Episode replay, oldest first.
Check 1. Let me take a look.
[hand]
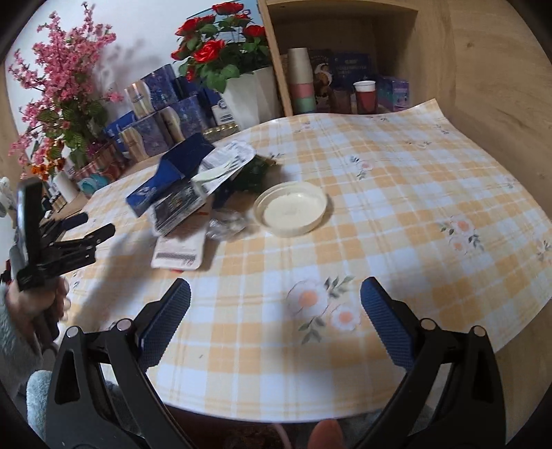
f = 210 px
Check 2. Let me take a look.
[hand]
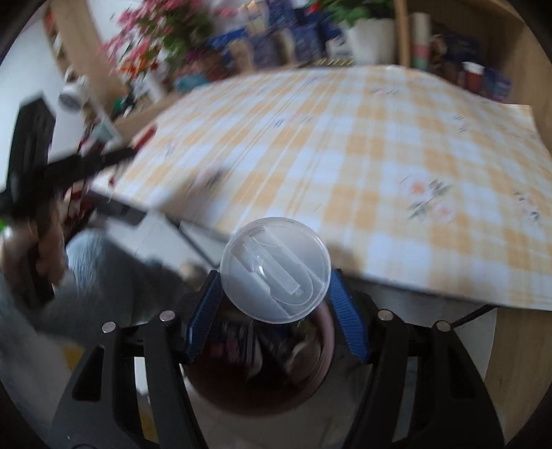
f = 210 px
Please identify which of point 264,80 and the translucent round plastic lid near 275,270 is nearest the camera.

the translucent round plastic lid near 275,270

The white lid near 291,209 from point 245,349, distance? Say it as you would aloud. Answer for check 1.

eighteen centimetres

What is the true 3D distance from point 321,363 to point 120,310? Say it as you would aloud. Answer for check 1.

twenty-five centimetres

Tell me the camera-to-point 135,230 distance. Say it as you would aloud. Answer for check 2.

one hundred three centimetres

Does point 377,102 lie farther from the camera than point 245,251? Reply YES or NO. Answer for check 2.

YES

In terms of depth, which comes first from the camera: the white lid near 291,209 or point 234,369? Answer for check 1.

point 234,369

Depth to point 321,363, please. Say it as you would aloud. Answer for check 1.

fourteen centimetres

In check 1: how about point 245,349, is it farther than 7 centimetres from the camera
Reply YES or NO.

YES

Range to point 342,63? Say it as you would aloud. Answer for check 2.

fifty-nine centimetres

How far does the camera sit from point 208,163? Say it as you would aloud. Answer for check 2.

twenty-nine centimetres

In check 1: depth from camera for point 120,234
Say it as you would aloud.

thirty-three centimetres

